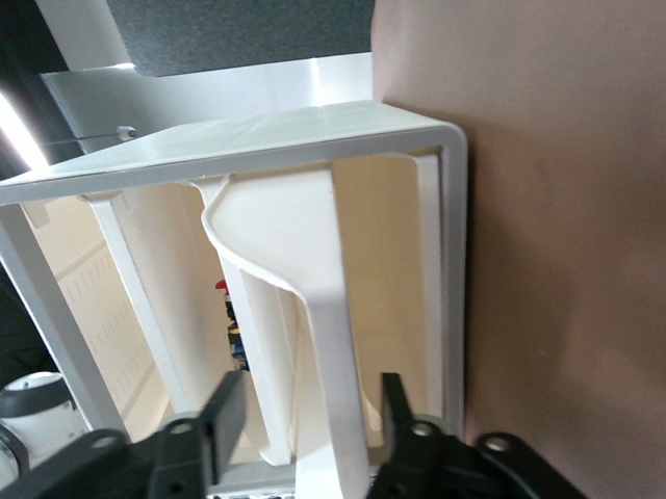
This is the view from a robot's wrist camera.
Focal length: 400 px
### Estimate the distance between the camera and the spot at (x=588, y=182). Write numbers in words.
Fourteen centimetres.

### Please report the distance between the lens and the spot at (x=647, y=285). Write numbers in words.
Eleven centimetres.

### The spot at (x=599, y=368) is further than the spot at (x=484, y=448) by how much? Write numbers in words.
Four centimetres.

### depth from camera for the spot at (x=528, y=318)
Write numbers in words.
Nineteen centimetres.

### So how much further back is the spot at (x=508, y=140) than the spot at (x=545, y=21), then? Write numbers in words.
Four centimetres.

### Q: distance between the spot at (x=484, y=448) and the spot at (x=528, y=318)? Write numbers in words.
Ten centimetres.

